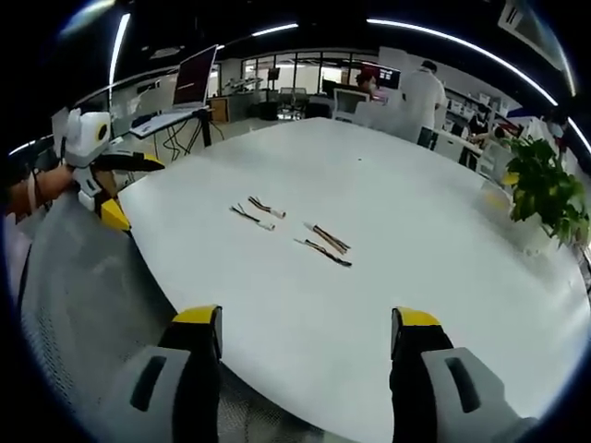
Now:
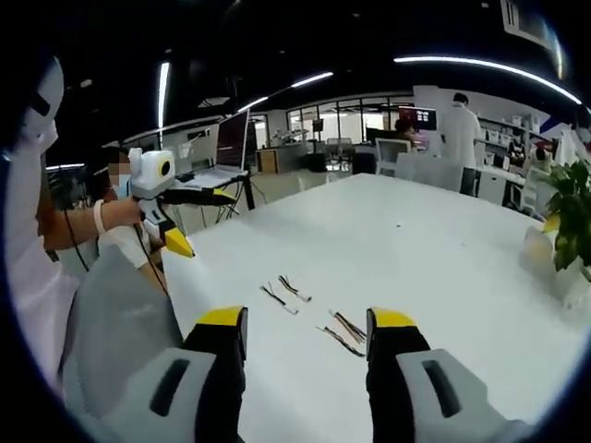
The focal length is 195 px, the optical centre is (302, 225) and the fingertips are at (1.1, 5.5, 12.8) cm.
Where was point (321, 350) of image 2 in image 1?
[302, 259]
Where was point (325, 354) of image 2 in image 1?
[306, 263]
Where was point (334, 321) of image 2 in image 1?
[313, 234]
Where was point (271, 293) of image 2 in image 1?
[242, 213]
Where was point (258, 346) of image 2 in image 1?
[233, 260]
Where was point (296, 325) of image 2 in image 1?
[273, 238]
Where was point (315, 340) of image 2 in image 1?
[294, 250]
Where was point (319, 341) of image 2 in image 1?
[299, 251]
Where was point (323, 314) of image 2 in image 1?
[300, 227]
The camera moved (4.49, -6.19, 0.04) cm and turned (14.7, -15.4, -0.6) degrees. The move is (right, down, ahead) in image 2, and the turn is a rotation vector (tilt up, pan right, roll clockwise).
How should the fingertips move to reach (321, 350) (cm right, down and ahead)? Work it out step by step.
Same point in image 1: (302, 259)
Lens distortion: significant, but it mostly cancels in the depth
With the camera's turn undone = (302, 259) rotated by (-14.7, 15.4, 0.6) degrees = (358, 317)
Parallax in x = 358 - 321 = 37 px
Pixels from centre = 358 - 302 = 56 px
Depth = (focal length * move right - pixels from centre * move ahead) / parallax = (195 * 4.49 - 56 * 0.04) / 37 = (875.55 - 2.24) / 37 = 873.31 / 37 = 23.6 cm
Right of the camera ≈ 2.8 cm
Down from the camera ≈ 17.8 cm
Offset = (right, down, depth) - fingertips = (2.8, 17.8, 23.6) - (1.1, 5.5, 12.8) = (1.7, 12.3, 10.8) cm
Between the fingers? no
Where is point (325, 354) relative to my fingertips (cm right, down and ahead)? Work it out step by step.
Same point in image 1: (306, 263)
Lens distortion: too large to triangulate
Depth by eye ≈ 22.6 cm
Right of the camera ≈ 3.3 cm
Down from the camera ≈ 18.0 cm
Offset = (right, down, depth) - fingertips = (3.3, 18.0, 22.6) - (1.1, 5.5, 12.8) = (2.2, 12.5, 9.8) cm
Between the fingers? no
